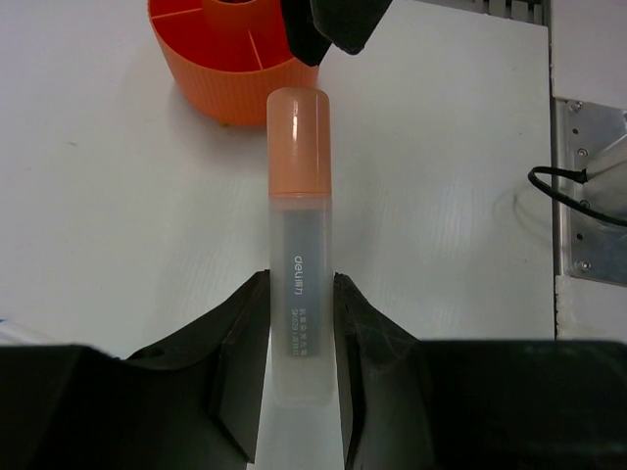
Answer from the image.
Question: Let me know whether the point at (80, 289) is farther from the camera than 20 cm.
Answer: yes

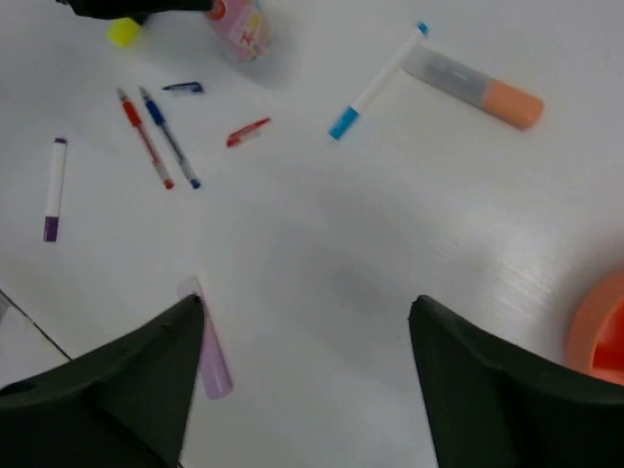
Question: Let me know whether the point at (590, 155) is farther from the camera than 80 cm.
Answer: no

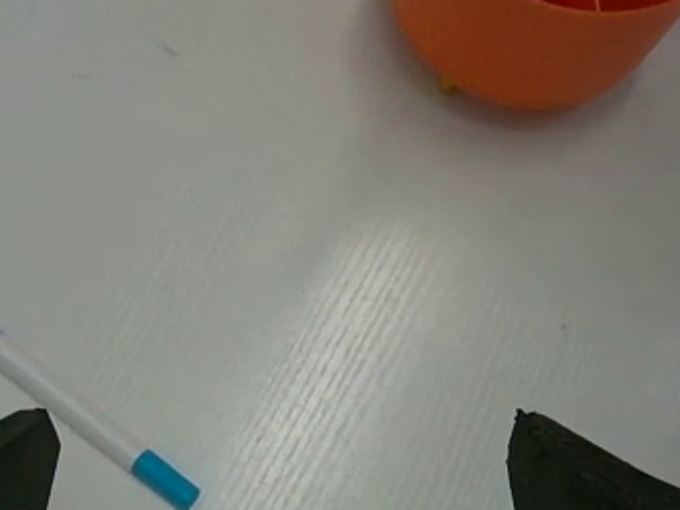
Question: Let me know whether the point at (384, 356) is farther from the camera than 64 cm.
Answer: no

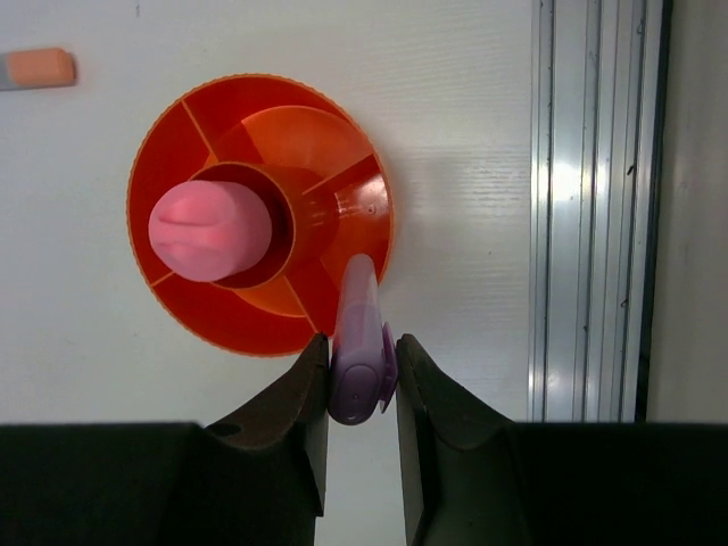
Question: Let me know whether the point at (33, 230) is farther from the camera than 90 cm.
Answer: no

